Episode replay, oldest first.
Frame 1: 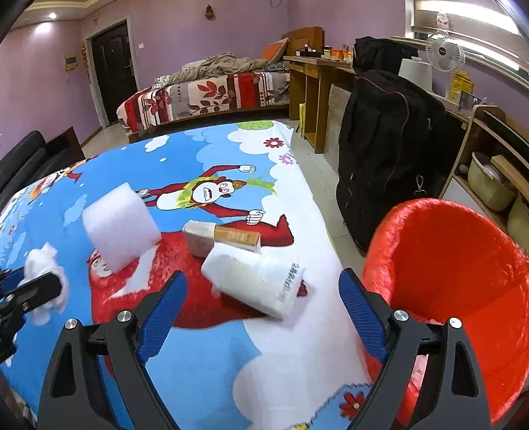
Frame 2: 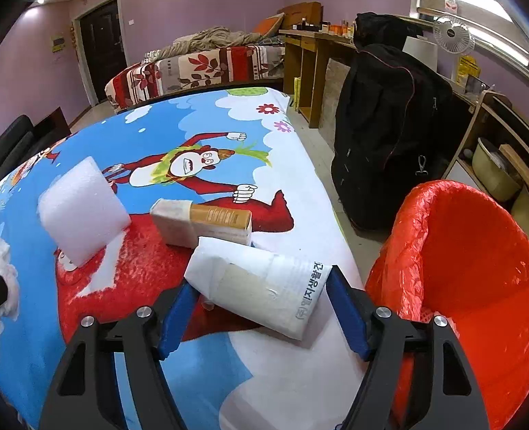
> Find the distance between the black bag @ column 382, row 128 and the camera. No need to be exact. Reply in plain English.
Depth: 22 inches.
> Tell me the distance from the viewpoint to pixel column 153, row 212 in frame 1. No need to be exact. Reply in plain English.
Around 10 inches.
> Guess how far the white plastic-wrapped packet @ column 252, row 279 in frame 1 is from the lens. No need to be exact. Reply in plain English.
The depth is 6 inches.
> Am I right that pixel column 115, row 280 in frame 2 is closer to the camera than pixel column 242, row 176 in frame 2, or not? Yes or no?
yes
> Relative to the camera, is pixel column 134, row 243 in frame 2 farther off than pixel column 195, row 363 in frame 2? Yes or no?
yes
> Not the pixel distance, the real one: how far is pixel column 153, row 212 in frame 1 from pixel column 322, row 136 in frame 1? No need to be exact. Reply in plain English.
Roughly 56 inches in a straight line.
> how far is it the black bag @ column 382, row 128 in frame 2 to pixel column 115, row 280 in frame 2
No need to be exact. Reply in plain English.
approx 29 inches
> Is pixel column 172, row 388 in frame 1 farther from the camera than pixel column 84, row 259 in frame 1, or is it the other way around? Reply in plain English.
Pixel column 84, row 259 in frame 1 is the farther one.
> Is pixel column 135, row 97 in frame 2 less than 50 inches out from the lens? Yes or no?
no
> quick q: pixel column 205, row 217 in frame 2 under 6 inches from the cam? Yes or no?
yes
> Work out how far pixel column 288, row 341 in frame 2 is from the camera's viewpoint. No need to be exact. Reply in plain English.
Estimated at 4 inches.
